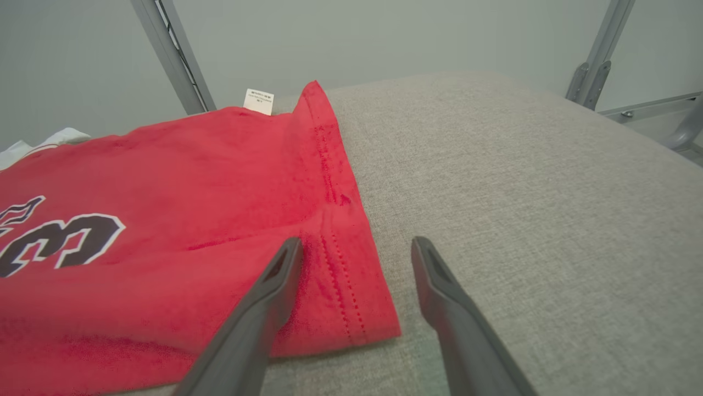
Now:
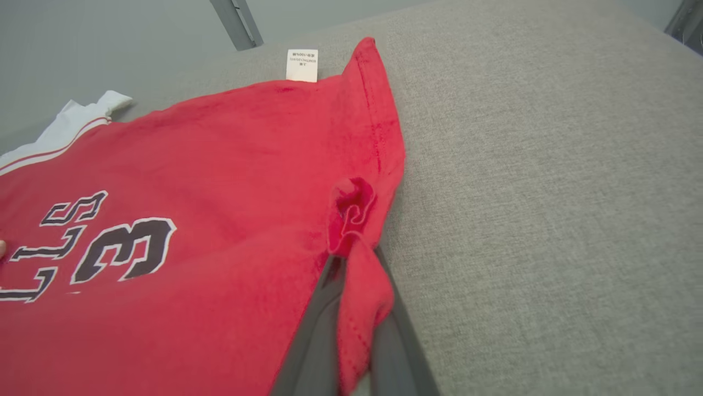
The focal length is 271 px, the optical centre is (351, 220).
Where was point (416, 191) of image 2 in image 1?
[393, 225]
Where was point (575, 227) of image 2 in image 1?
[557, 249]
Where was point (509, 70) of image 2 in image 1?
[457, 124]
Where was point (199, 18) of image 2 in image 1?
[154, 90]
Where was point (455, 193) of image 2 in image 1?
[434, 224]
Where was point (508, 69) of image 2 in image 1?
[457, 123]
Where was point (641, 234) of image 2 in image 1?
[617, 250]
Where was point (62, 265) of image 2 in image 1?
out of view
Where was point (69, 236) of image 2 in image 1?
out of view
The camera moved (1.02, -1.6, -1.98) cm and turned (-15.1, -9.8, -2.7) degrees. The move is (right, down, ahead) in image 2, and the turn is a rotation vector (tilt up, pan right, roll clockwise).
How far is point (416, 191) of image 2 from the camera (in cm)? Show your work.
Same point in image 1: (393, 225)
Lens distortion: small
With the camera's turn undone = (393, 225) rotated by (15.1, 9.8, 2.7) degrees = (446, 154)
Shift in y = 154 - 191 = -37 px
Pixels from centre = 154 - 220 = -66 px
Depth = (focal length * move down - pixels from centre * move ahead) / shift = (271 * (-1.6) - (-66) * (-1.98)) / (-37) = (-433.6 - 130.68) / (-37) = -564.28 / (-37) = 15.3 cm
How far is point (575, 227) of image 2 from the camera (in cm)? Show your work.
Same point in image 1: (557, 249)
Lens distortion: small
With the camera's turn undone = (557, 249) rotated by (15.1, 9.8, 2.7) degrees = (642, 188)
Shift in x = 642 - 575 = 67 px
Pixels from centre = 642 - 351 = 291 px
Depth = (focal length * move right - pixels from centre * move ahead) / shift = (271 * 1.02 - 291 * (-1.98)) / 67 = (276.42 - (-576.18)) / 67 = 852.6 / 67 = 12.7 cm
